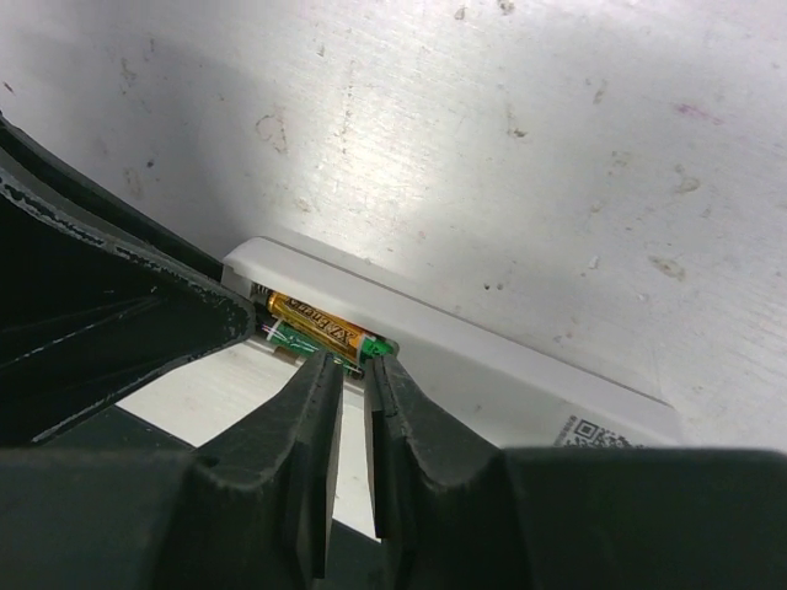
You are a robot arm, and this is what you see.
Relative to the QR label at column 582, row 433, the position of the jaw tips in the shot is higher.
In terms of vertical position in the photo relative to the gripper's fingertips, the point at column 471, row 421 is further down.
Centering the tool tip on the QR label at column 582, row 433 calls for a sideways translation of 6.6 cm to the right.
